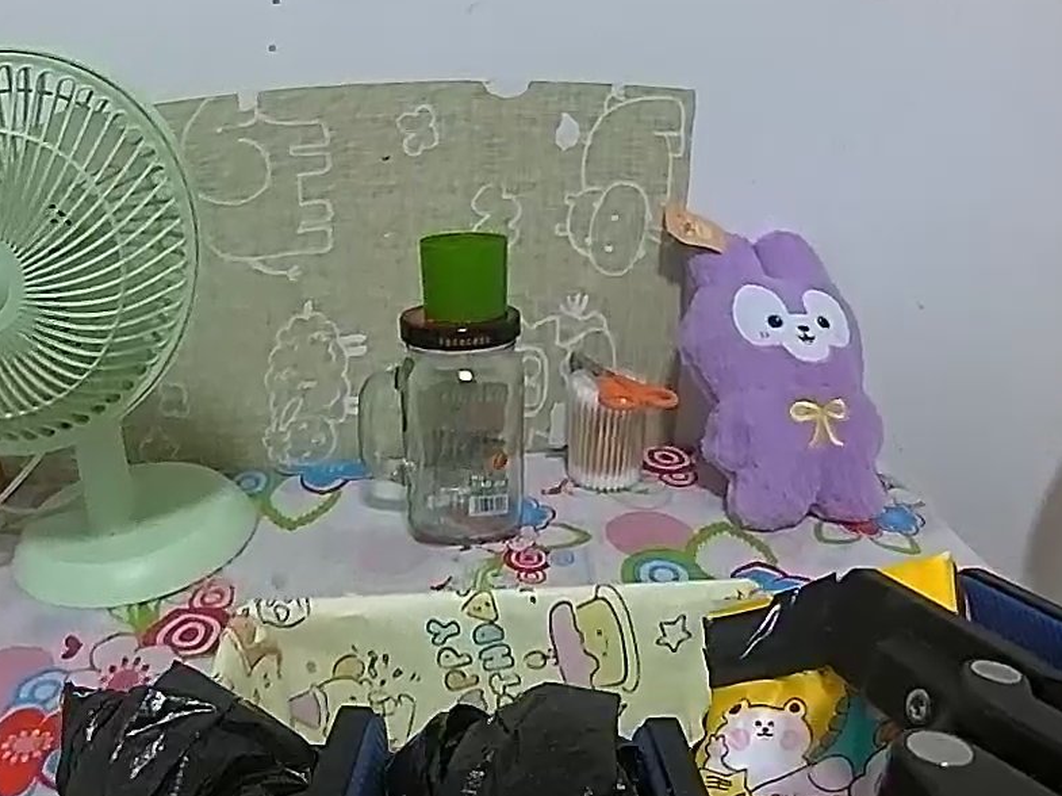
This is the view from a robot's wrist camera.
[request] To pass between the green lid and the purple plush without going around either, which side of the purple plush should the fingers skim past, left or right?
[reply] left
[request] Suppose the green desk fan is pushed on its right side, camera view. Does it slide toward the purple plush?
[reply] no
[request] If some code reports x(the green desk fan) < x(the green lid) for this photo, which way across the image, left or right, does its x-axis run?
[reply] right
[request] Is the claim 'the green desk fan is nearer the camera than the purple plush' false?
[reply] no
